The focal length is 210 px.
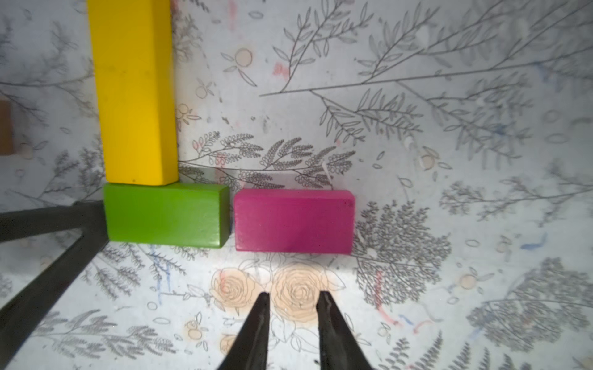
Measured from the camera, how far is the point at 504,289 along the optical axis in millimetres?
121

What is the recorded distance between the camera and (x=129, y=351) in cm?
14.0

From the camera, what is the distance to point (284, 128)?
0.360ft

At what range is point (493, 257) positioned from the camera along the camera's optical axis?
11.8cm

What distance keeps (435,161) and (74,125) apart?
7.73 inches

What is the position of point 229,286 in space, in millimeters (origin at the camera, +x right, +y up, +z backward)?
(-39, -58, -128)

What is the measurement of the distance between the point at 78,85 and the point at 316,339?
19.2cm

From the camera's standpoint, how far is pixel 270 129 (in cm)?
11.0

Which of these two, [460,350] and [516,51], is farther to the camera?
[460,350]

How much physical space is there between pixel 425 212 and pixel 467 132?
0.043 metres

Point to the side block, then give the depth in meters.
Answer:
(293, 220), 0.102 meters

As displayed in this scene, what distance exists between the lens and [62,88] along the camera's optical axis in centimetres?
11.1

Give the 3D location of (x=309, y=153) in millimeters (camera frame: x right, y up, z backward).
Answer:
(9, 16, -112)

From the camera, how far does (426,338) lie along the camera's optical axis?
0.129 metres

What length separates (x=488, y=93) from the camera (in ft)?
0.336

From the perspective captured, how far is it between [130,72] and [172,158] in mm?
39

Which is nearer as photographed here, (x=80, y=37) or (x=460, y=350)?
(x=80, y=37)
